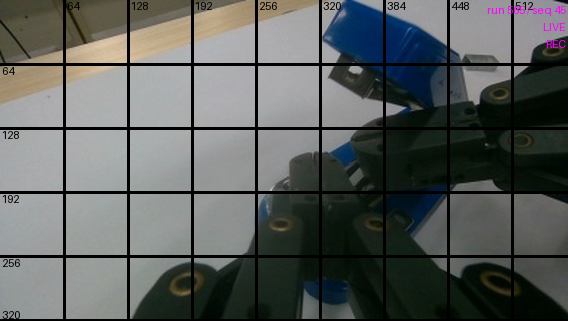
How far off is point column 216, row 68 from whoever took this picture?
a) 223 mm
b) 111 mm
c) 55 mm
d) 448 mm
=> a
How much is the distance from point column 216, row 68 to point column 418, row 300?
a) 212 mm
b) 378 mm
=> a
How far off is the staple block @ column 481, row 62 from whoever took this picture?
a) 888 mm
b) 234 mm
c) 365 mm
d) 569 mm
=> b
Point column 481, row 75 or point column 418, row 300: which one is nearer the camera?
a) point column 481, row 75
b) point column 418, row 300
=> b
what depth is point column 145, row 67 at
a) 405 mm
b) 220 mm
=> b
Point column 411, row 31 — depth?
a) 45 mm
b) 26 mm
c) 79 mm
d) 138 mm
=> c
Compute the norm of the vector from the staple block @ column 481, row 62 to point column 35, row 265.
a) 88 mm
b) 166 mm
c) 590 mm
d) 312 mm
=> d
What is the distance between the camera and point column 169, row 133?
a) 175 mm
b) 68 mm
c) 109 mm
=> a
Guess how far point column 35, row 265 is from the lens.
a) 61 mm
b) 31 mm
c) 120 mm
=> c
